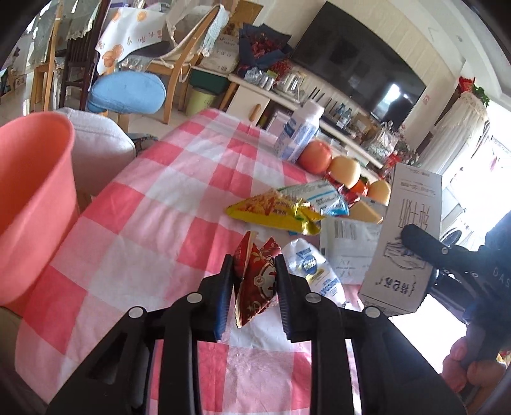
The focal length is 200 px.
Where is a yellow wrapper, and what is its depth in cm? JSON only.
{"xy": [274, 209], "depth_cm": 19.8}
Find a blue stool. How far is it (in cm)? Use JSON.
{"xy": [126, 93], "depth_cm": 39.6}
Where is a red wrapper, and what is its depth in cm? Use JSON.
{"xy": [258, 287], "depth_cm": 10.1}
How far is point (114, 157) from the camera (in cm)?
21.5
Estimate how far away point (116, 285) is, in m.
0.11
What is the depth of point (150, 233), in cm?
15.2
